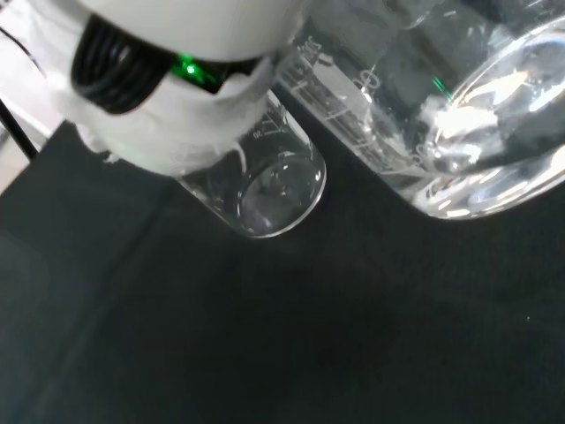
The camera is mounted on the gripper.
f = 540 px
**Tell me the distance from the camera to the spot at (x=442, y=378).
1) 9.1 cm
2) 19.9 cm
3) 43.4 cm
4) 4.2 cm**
2

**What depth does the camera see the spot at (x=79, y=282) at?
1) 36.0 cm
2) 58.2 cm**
1

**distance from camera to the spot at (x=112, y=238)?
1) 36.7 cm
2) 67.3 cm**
1

